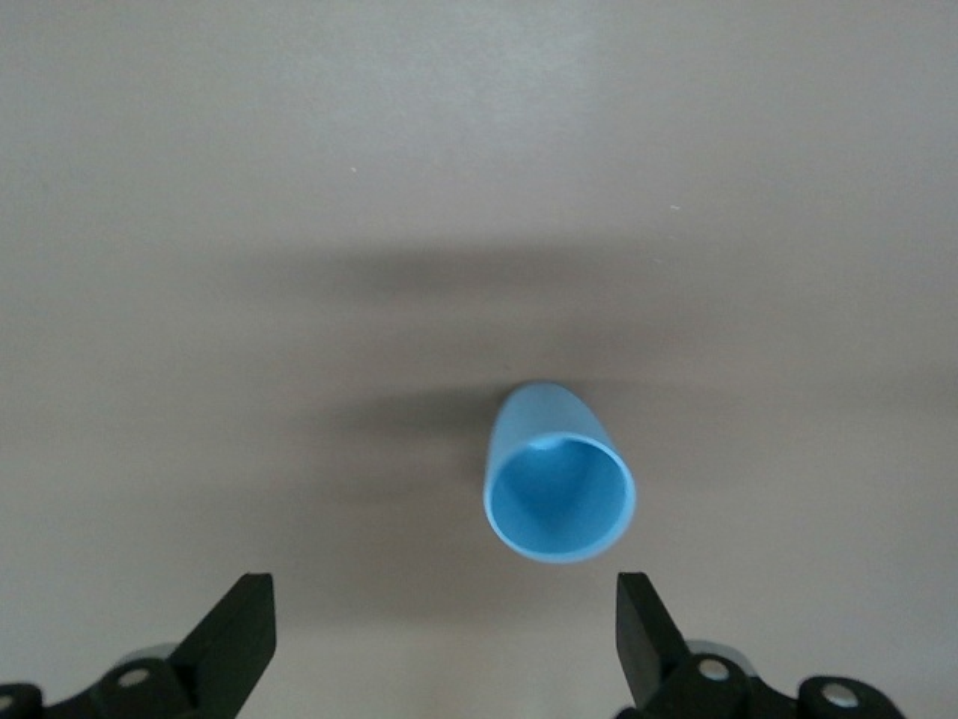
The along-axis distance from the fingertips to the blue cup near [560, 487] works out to 221 mm.
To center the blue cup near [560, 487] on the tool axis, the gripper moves 61 mm right and 38 mm down.
